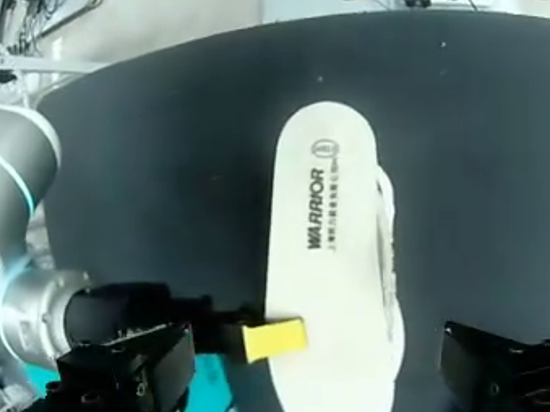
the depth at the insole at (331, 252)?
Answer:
approx. 21.0 cm
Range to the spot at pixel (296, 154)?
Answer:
approx. 22.0 cm
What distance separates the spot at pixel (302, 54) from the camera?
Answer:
approx. 31.9 cm
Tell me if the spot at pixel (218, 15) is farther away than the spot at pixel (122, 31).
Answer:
no
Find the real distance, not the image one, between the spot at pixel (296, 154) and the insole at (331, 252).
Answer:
approx. 6.6 cm
